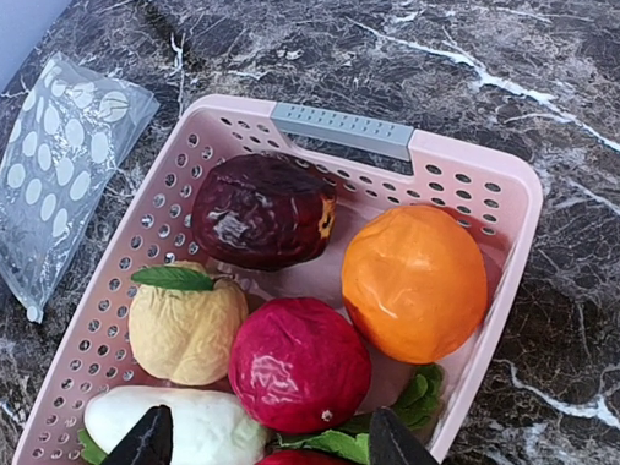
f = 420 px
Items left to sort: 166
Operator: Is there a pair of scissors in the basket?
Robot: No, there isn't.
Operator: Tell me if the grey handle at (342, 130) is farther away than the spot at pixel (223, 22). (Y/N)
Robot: N
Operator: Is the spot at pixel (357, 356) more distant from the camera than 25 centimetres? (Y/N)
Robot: N
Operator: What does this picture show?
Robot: A pink plastic basket holding fruit- and vegetable-like items sits on a dark marbled surface, with a clear bag with white spots beside it.
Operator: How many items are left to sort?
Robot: 166 items
